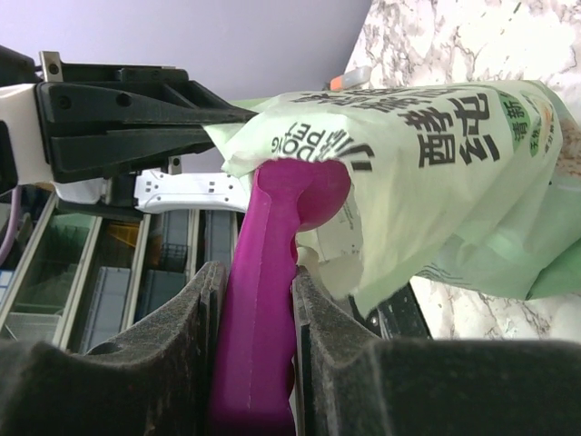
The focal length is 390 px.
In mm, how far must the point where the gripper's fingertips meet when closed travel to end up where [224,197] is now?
413

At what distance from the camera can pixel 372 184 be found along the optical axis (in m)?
0.16

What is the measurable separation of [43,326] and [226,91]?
1.93 metres

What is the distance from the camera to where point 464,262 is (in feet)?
0.77

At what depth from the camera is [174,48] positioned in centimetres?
68.5

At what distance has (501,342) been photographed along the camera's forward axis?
1.36 inches

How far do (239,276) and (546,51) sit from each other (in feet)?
1.05

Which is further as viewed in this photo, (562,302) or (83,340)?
(83,340)

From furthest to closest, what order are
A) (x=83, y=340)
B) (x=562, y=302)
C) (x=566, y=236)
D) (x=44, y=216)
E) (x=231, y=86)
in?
(x=44, y=216)
(x=83, y=340)
(x=231, y=86)
(x=562, y=302)
(x=566, y=236)

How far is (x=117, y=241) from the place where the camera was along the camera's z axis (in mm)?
2519

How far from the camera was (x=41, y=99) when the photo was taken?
0.728ft

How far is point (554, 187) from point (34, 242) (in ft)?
8.88

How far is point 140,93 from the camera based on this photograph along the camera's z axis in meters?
0.26

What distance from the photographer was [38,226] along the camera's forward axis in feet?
7.87

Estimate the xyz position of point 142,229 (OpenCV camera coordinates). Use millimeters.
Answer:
(-986, 75, 2563)

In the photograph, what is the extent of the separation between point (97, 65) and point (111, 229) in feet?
8.38

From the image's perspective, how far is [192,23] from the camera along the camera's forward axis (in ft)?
2.17

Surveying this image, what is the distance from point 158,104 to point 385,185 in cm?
15.0

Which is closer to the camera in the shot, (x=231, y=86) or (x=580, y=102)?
(x=580, y=102)

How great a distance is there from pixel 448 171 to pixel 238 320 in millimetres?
113

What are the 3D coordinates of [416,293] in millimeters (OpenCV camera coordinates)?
(136, 82, 433)

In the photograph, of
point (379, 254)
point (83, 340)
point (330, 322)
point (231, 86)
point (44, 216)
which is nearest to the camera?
point (330, 322)

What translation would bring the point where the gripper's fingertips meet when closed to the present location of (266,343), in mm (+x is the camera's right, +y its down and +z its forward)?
(6, 13, -46)

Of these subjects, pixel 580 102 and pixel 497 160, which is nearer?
pixel 497 160

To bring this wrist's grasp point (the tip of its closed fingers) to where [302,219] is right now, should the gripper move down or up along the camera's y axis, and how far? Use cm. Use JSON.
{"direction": "up", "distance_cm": 1.9}

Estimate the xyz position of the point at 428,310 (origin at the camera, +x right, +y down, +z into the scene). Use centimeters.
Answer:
(14.1, 9.4, 40.8)

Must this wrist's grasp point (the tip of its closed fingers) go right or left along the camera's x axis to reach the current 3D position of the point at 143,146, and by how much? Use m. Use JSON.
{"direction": "left", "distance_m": 0.080}
